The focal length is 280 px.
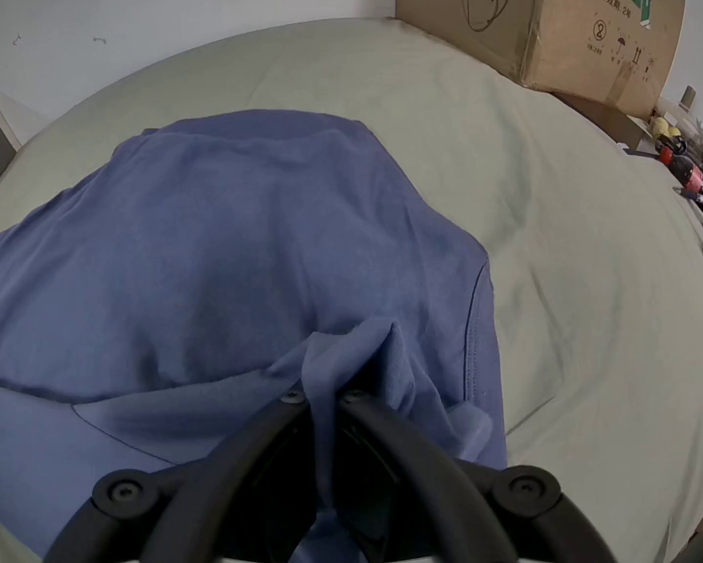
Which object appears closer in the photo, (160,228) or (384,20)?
(160,228)

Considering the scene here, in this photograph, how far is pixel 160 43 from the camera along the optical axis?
477mm

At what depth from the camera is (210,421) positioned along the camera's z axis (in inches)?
4.15

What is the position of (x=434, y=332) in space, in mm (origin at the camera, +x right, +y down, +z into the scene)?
(38, 23, 122)

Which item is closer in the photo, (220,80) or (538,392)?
(538,392)

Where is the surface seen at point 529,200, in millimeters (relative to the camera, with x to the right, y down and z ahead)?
(132, -56, 172)

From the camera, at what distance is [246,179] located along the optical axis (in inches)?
6.08

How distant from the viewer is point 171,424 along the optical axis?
0.102m

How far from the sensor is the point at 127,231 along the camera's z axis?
0.133 metres

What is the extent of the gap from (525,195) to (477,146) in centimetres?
6.1

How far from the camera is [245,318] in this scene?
0.414ft

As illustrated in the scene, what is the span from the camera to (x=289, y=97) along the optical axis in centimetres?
25.0

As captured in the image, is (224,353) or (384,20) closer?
(224,353)

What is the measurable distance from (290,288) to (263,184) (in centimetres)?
7.0

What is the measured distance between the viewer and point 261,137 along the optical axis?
17.4 cm

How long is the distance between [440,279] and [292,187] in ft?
0.318

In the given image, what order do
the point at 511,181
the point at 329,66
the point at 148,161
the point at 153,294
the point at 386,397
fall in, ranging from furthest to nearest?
the point at 329,66
the point at 511,181
the point at 148,161
the point at 153,294
the point at 386,397

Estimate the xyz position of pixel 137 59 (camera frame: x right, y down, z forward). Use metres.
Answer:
(-0.650, -0.674, 0.483)

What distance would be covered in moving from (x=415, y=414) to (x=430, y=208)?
0.368 feet

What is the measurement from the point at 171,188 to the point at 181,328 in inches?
3.62

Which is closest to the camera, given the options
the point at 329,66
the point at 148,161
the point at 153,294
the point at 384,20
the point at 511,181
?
the point at 153,294

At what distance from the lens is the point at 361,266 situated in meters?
0.134

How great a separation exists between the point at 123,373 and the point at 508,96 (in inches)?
18.16
